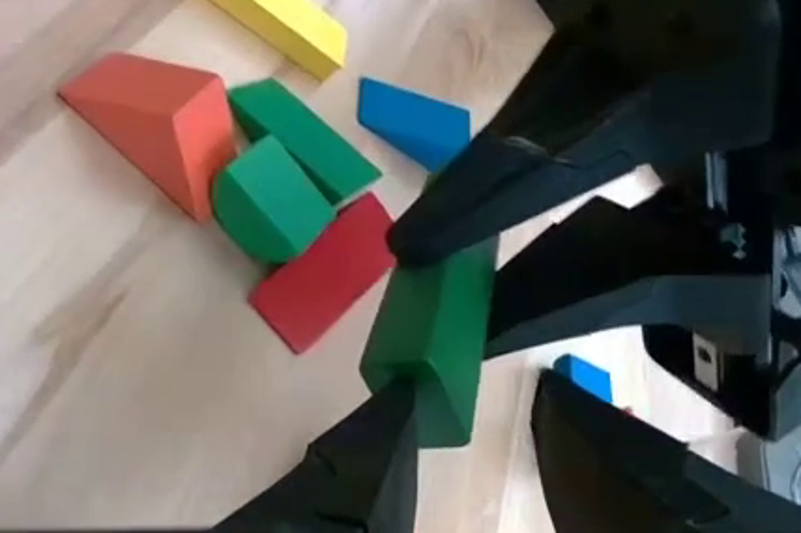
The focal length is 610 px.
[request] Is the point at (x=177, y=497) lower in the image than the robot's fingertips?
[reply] Yes.
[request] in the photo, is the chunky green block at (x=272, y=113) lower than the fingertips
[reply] No.
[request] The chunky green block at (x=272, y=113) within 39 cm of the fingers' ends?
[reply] Yes.
